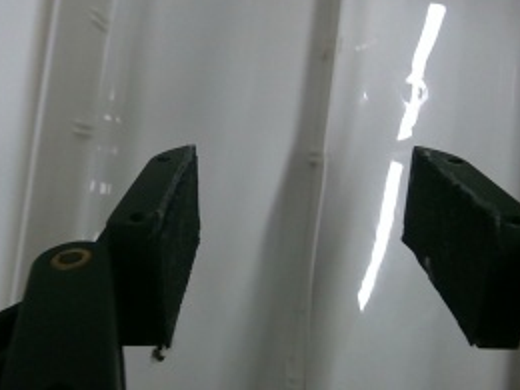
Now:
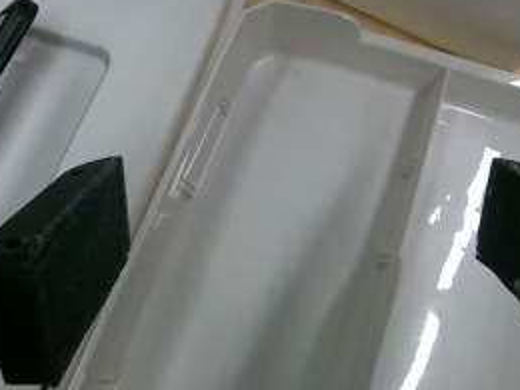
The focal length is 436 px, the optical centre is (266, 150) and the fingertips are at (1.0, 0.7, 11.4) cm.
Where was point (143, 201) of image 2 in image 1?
[21, 159]
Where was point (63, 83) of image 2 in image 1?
out of view
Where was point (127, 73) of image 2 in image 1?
out of view
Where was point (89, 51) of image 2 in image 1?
out of view
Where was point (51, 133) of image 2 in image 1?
out of view
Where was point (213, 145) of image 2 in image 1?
[98, 70]
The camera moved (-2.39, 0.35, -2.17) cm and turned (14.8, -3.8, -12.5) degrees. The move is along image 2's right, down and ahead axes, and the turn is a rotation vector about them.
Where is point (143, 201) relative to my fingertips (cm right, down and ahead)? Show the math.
In image 1: (21, 159)
Lens distortion: small
Corrected for the turn = (21, 159) rotated by (-14.8, 3.8, 12.5) degrees = (44, 221)
Disparity in x = 44 − 143 = -99 px
Pixels from centre = 44 − 266 = -222 px
Depth = (focal length × move right − pixels from centre × move ahead) ÷ disparity = (436 × (-2.39) − (-222) × (-2.17)) ÷ (-99) = (-1042.04 − 481.74) ÷ (-99) = -1523.78 ÷ (-99) = 15.4 cm
Right of the camera = (x − centre x) × depth ÷ focal length = (143 − 266) × 15.4 ÷ 436 = -4.3 cm
Down from the camera = (y − centre y) × depth ÷ focal length = (201 − 150) × 15.4 ÷ 436 = 1.8 cm
Offset = (right, down, depth) − fingertips = (-4.3, 1.8, 15.4) − (1.0, 0.7, 11.4) = (-5.3, 1.1, 4.0) cm
Between the fingers? no
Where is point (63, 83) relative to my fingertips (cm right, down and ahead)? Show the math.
In image 1: out of view, so can't triangulate
Estimated depth ≈ 17.5 cm
Right of the camera = (x − centre x) × depth ÷ focal length = (63 − 266) × 17.5 ÷ 436 = -8.1 cm
Down from the camera = (y − centre y) × depth ÷ focal length = (83 − 150) × 17.5 ÷ 436 = -2.7 cm
Offset = (right, down, depth) − fingertips = (-8.1, -2.7, 17.5) − (1.0, 0.7, 11.4) = (-9.1, -3.4, 6.1) cm
Between the fingers? no
